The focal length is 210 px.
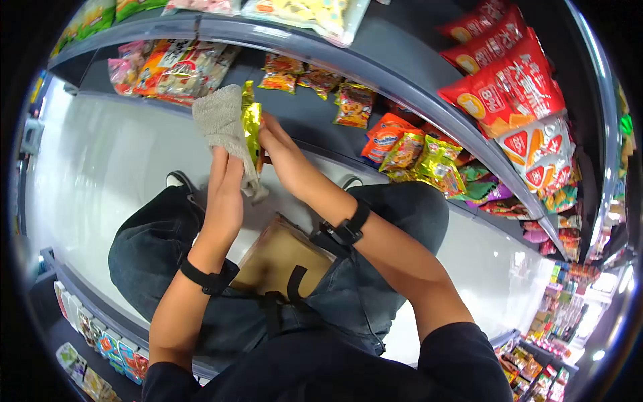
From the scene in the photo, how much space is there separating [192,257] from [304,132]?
1.797 feet

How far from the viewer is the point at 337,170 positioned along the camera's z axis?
2.762 feet

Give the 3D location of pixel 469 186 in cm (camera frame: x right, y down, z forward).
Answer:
(55.4, -5.7, 65.9)

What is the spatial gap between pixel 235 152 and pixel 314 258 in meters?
0.384

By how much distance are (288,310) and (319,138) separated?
1.752 feet

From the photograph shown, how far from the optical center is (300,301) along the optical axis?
46.3 cm

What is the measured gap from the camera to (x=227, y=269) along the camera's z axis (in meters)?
0.292

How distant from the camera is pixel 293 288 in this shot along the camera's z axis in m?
0.496

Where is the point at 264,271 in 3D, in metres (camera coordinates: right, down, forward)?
(-0.160, 0.180, 0.488)

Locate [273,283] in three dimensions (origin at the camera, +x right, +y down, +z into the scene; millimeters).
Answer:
(-142, 213, 493)

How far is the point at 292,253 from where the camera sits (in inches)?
19.74

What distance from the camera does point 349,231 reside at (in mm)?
280

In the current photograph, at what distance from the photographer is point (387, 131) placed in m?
0.541

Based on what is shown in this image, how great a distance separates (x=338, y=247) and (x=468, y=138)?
336mm

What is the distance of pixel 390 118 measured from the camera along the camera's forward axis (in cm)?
53.5

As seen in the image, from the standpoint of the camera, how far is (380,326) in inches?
15.35
